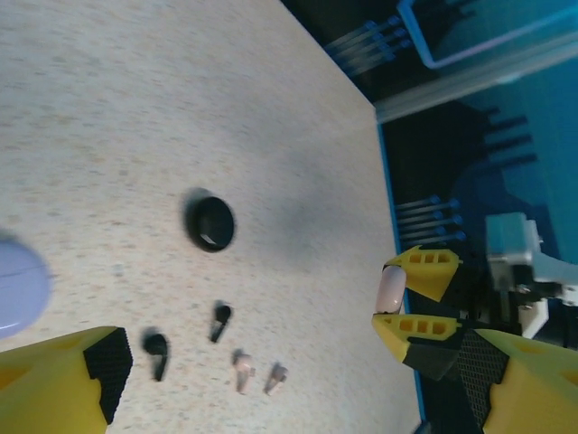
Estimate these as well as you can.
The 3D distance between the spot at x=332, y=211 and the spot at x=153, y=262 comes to 330 mm.
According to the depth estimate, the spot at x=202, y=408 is 273 mm from the camera.
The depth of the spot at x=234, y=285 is 331 mm.
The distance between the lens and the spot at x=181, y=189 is 301 mm.
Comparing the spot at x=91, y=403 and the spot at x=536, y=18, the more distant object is the spot at x=536, y=18.
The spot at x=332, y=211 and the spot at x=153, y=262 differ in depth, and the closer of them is the spot at x=153, y=262.
